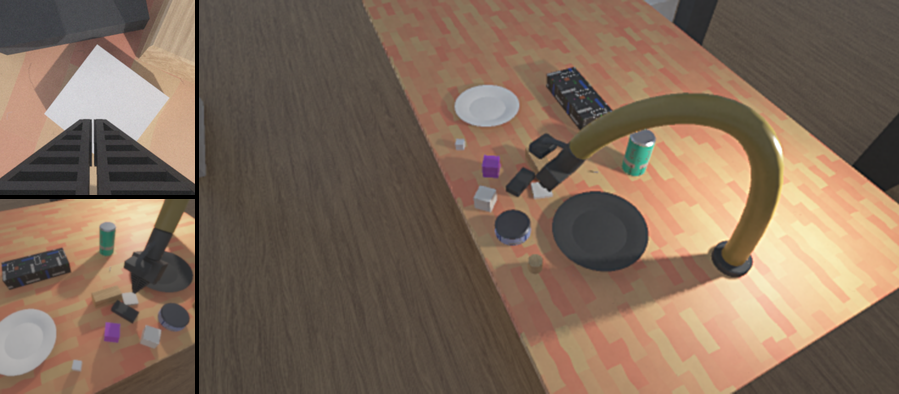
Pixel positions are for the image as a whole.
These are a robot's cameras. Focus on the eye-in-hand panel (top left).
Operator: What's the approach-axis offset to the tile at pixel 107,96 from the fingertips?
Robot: 3 cm
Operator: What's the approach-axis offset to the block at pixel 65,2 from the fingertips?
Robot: 4 cm
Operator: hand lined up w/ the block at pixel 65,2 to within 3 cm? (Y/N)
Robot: N
